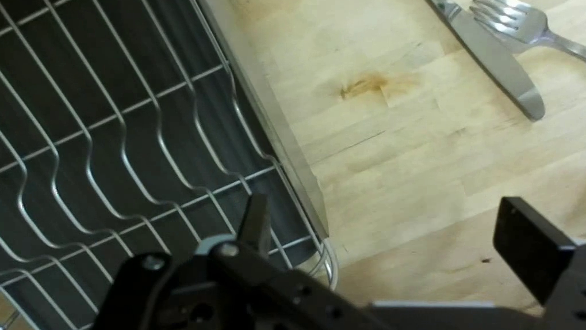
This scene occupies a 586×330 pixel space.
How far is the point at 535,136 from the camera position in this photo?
39.3cm

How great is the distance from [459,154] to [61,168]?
34.9 cm

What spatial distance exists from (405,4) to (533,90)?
0.471 ft

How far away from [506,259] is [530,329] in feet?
0.254

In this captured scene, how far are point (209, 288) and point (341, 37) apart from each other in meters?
0.289

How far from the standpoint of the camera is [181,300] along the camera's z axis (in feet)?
0.361

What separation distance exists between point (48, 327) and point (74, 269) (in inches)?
2.97

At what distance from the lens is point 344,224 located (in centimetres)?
42.7

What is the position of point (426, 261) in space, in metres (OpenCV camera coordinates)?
(0.142, 0.103, 0.447)

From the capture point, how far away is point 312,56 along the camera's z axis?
1.190 ft

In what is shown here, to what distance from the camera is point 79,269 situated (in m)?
0.379

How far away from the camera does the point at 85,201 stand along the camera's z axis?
0.352 m

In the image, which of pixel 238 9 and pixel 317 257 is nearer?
pixel 238 9

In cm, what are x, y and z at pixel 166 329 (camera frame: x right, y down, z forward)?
(-3.0, 3.9, 10.0)

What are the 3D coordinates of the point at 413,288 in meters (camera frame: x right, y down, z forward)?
(0.132, 0.135, 0.460)

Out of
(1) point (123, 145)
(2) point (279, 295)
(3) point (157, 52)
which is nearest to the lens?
(2) point (279, 295)

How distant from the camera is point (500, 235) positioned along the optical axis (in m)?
0.155

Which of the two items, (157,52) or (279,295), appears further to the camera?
(157,52)

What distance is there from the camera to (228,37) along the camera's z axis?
24.0cm

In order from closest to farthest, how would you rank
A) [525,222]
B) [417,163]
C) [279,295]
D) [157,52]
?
[279,295] → [525,222] → [157,52] → [417,163]

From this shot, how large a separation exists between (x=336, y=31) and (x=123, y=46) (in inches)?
6.64

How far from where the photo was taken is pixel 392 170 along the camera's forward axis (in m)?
0.405

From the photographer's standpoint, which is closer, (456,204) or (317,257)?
(317,257)
